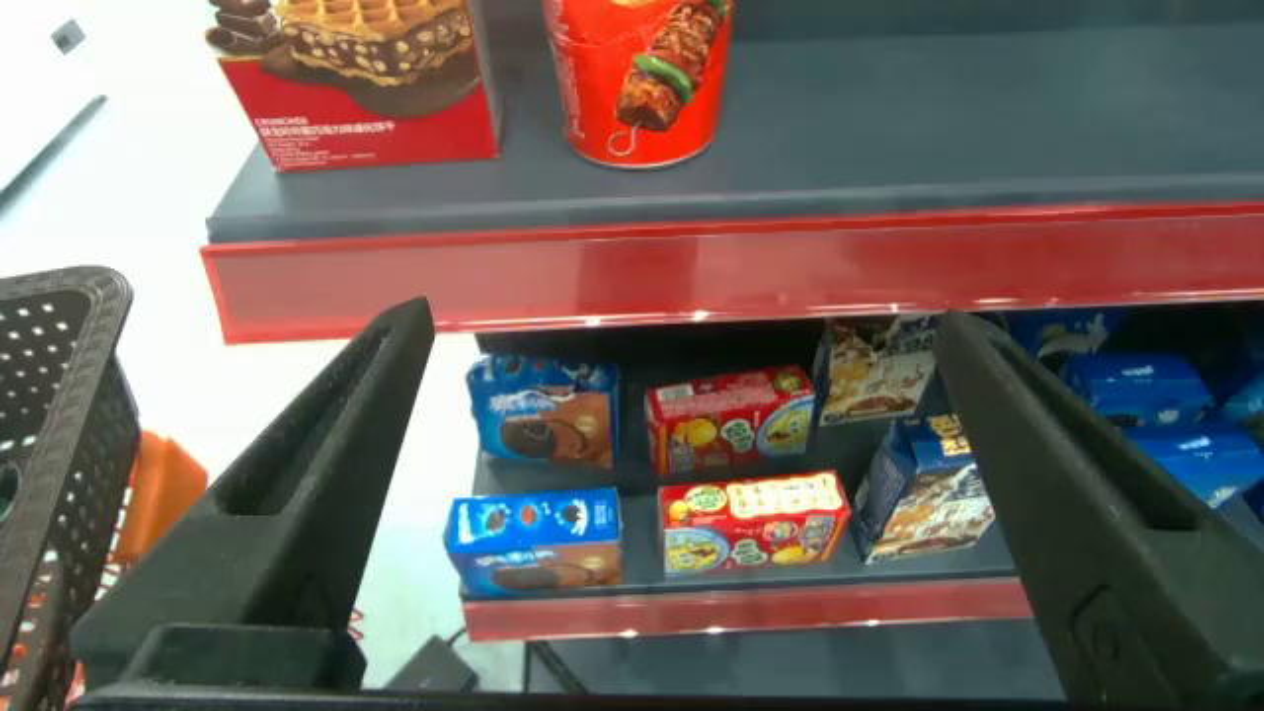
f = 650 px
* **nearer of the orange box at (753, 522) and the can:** the can
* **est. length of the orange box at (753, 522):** 14.4 cm
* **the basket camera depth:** 26.8 cm
